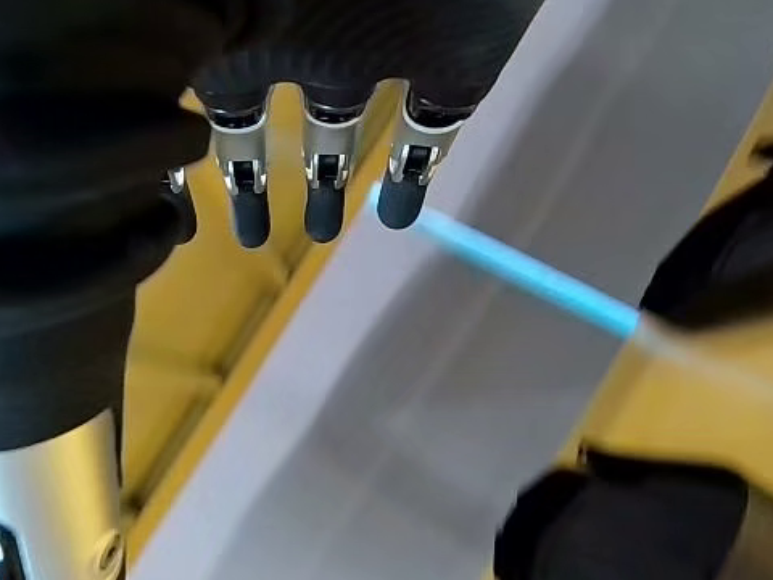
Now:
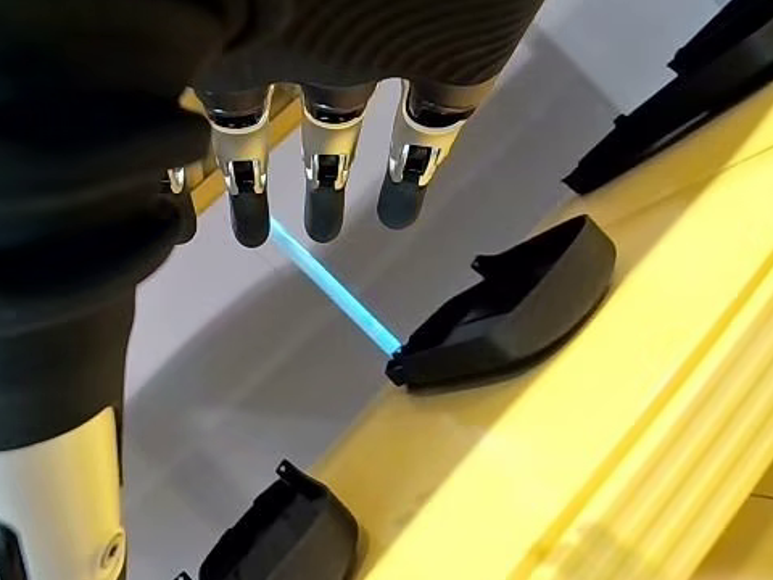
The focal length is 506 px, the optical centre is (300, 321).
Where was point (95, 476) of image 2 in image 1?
on the gripper
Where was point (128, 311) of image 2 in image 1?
on the gripper
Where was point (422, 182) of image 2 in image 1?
on the gripper
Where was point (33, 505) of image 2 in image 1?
on the gripper
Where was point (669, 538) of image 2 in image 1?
out of view
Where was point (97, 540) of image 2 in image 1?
on the gripper
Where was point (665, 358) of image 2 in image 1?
out of view
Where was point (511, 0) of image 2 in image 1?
on the gripper
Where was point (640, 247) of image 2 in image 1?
out of view
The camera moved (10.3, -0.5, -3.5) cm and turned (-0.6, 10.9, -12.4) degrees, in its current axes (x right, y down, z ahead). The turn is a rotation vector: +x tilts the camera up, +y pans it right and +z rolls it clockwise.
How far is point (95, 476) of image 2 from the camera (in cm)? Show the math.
Same point in image 1: it moves with the camera, so can't triangulate
Depth by eye ~ 7.0 cm
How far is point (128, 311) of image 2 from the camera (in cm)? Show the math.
Same point in image 1: it moves with the camera, so can't triangulate
Depth by eye ~ 6.3 cm
